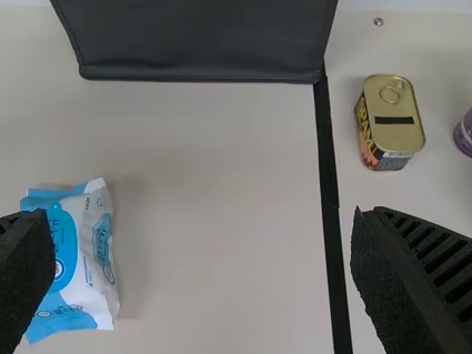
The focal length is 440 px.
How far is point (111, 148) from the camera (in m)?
0.498
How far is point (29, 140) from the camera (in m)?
0.501
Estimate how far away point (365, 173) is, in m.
0.489
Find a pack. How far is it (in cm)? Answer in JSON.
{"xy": [78, 260], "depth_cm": 38.4}
